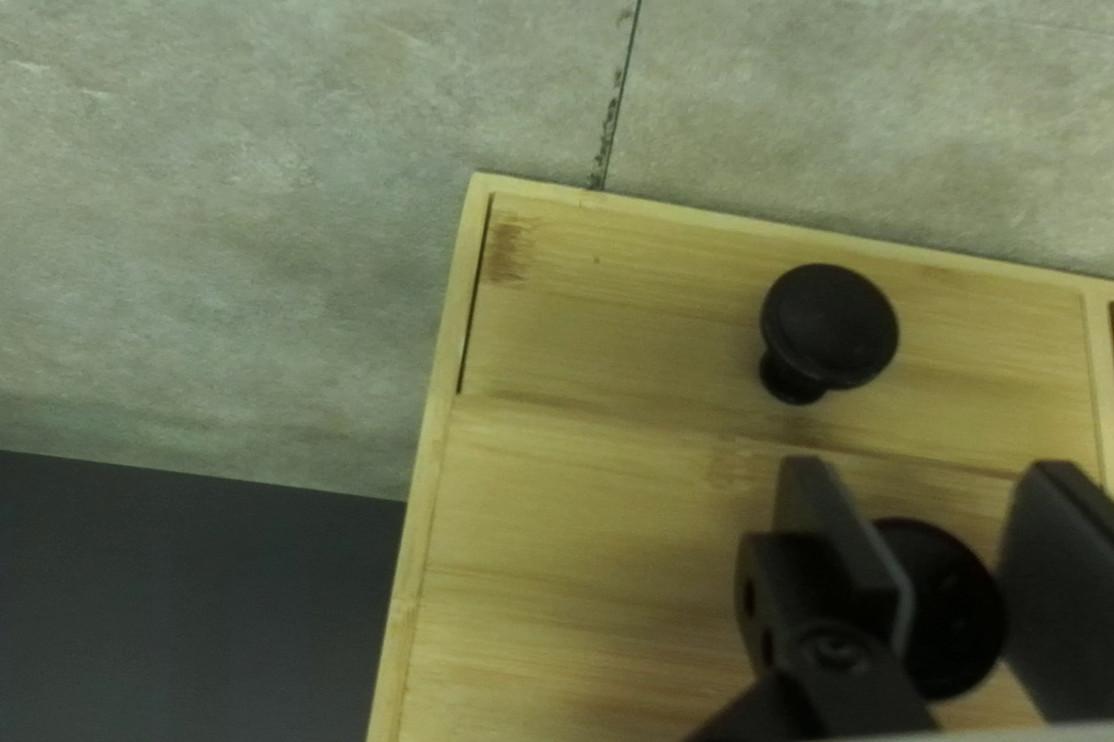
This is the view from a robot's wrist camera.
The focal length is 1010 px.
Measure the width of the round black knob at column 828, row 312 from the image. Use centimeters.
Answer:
The round black knob at column 828, row 312: about 2.8 centimetres.
